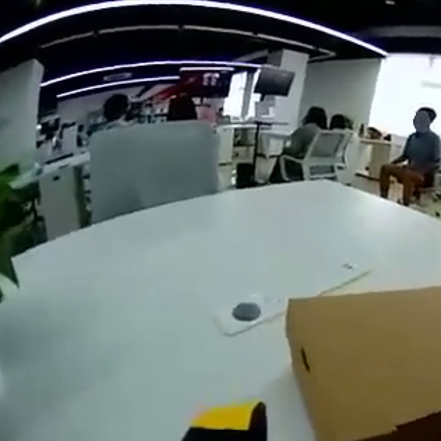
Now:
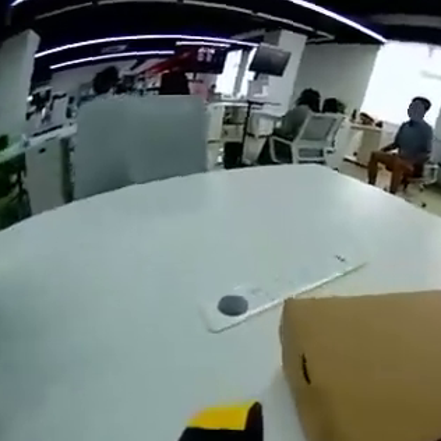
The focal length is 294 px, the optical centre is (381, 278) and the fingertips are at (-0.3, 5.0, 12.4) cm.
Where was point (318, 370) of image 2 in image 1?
[319, 361]
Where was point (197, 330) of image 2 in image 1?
[211, 335]
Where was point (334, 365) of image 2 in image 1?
[332, 353]
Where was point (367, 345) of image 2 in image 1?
[363, 336]
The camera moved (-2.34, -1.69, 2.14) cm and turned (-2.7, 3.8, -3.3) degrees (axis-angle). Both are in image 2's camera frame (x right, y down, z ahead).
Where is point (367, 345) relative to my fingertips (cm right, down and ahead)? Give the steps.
Match in image 1: (363, 336)
Lens distortion: small
With the camera's turn undone = (363, 336) rotated by (2.7, -3.8, 3.3) degrees = (341, 320)
Parallax in x = 341 - 367 = -26 px
Pixels from centre = 341 - 381 = -40 px
Depth = (focal length * move right - pixels from centre * move ahead) / parallax = (294 * (-2.34) - (-40) * 2.14) / (-26) = (-687.96 - (-85.6)) / (-26) = -602.36 / (-26) = 23.2 cm
Right of the camera = (x - centre x) * depth / focal length = (367 - 381) * 23.2 / 294 = -1.1 cm
Down from the camera = (y - centre y) * depth / focal length = (345 - 278) * 23.2 / 294 = 5.3 cm
From the fingertips = (right, down, depth) - fingertips = (-1.1, 5.3, 23.2) - (-0.3, 5.0, 12.4) = (-0.8, 0.3, 10.8) cm
Is that point where the fingertips would close? no
